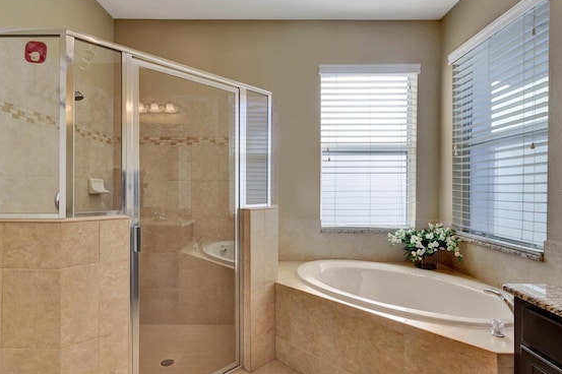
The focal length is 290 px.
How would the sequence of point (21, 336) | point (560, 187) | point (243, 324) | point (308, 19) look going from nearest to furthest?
point (21, 336), point (560, 187), point (243, 324), point (308, 19)

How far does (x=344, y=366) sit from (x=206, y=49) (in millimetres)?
2614

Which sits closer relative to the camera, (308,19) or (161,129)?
(161,129)

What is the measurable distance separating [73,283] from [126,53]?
109 centimetres

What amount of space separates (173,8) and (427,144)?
2411 millimetres

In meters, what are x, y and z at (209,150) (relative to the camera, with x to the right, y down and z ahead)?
(-0.45, -0.23, 1.87)

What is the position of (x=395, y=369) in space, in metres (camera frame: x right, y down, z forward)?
(0.56, 0.89, 1.43)

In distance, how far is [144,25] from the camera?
8.42 feet

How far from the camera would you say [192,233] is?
1815 mm

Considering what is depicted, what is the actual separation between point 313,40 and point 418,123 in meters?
1.16

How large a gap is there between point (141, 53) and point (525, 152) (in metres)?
2.20

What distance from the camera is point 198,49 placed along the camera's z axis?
8.52 ft

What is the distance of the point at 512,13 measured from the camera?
5.95ft

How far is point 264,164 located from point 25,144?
133 centimetres

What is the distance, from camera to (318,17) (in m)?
2.55

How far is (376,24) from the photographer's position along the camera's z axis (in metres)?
2.59

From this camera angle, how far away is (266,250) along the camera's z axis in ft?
6.50

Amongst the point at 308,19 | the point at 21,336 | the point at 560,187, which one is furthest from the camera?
the point at 308,19

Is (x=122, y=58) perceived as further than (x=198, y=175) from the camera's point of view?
No

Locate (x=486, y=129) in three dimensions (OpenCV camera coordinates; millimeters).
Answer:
(1413, -394, 2080)

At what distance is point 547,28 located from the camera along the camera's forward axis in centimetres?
163

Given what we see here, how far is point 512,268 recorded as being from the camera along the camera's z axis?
5.98ft
